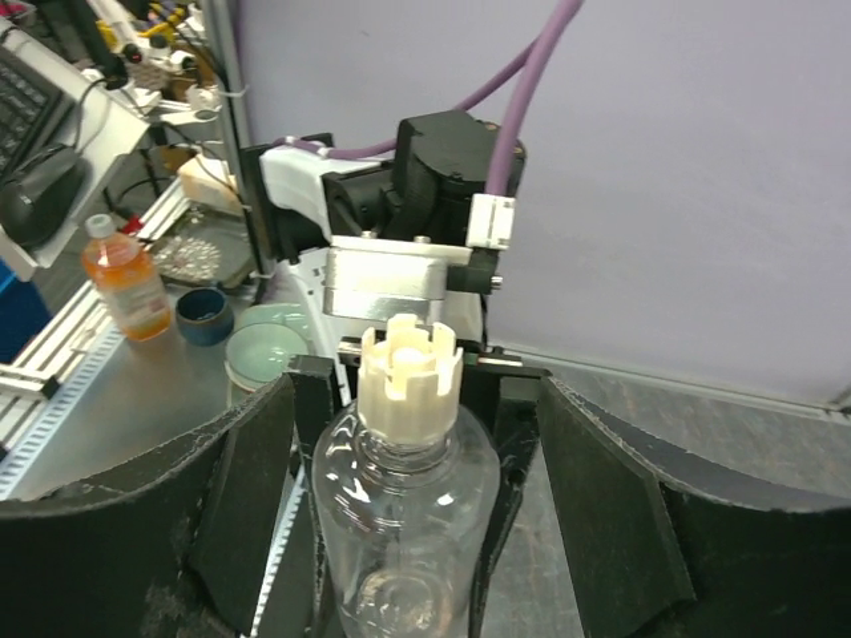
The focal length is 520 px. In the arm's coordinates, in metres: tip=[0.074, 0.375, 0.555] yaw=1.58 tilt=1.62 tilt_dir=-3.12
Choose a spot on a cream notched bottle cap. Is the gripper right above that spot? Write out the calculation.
Cream notched bottle cap: pixel (408, 375)
Where the gripper would land: (416, 392)
Offset right in the picture ≈ -0.003 m
Offset up in the picture ≈ 0.002 m
Picture right, in the arm's axes = (cos(yaw), sin(yaw)) = (cos(1.58), sin(1.58)) = (-0.009, 1.000)
Picture up, in the arm's axes = (-sin(yaw), cos(yaw)) = (-1.000, -0.009)
Move = offset right · picture right + offset up · picture up = -0.003 · (-0.009, 1.000) + 0.002 · (-1.000, -0.009) = (-0.002, -0.003) m
New position = tip + move = (0.074, 0.375) + (-0.002, -0.003) = (0.072, 0.372) m
Length of the move = √((-0.002)² + (-0.003)²) = 0.004 m
Lined up (within 0.02 m)? 0.004 < 0.02, so yes
